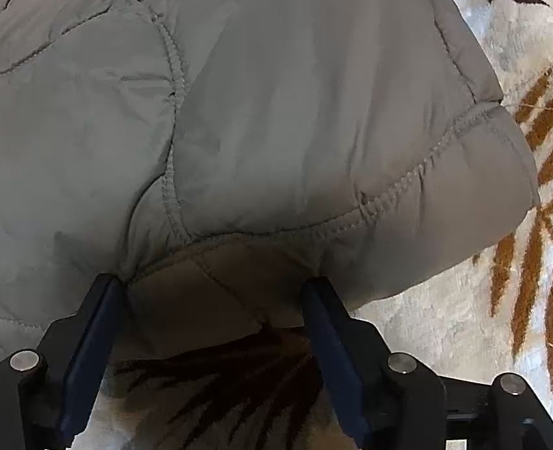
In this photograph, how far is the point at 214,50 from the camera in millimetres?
115

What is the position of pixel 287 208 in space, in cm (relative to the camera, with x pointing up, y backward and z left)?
(0.4, -10.6, -0.3)

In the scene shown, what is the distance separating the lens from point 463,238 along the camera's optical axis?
0.114 metres

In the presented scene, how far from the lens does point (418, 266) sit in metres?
0.116

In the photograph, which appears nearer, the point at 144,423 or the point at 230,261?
the point at 230,261

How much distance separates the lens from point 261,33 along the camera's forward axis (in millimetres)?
112

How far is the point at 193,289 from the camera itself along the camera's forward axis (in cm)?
11.4

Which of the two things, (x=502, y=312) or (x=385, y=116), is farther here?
(x=502, y=312)

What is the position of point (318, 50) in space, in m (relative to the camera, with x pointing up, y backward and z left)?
(0.049, -0.107, -0.013)

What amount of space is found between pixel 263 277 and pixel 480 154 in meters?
0.073

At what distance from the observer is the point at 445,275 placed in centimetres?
15.6

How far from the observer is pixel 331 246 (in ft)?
0.361

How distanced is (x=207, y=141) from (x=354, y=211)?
0.148 feet

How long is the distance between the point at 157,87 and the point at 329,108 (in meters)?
0.055

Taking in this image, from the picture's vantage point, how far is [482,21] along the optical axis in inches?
7.31

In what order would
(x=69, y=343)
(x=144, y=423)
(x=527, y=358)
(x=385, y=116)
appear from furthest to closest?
(x=144, y=423) > (x=527, y=358) > (x=385, y=116) > (x=69, y=343)

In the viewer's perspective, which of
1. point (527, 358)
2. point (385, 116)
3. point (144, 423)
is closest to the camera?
point (385, 116)

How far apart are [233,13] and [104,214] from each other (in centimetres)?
7.7

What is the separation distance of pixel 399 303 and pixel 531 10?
0.560 ft

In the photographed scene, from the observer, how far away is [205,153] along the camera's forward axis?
0.109m

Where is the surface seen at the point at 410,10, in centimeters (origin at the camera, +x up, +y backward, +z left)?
(6.5, -10.7, -4.5)

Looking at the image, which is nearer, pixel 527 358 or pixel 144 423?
pixel 527 358

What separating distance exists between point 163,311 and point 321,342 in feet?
0.167
